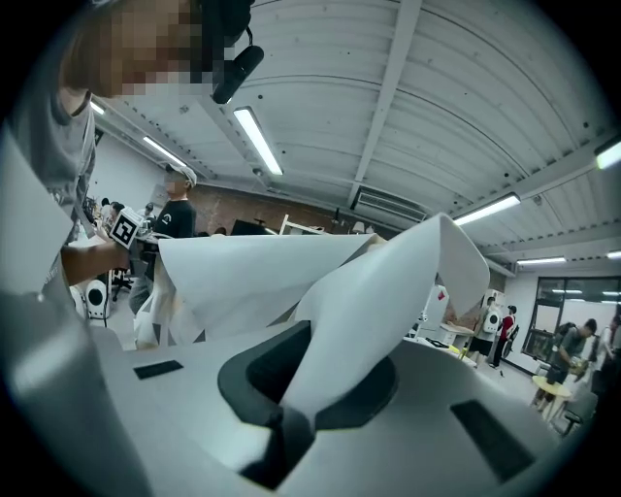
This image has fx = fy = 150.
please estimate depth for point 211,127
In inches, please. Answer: Depth: 69.9 in.
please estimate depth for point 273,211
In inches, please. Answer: Depth: 138.0 in.
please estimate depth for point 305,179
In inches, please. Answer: Depth: 116.3 in.
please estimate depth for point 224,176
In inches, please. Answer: Depth: 147.7 in.
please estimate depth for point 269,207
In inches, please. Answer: Depth: 139.2 in.
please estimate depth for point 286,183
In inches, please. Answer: Depth: 135.4 in.
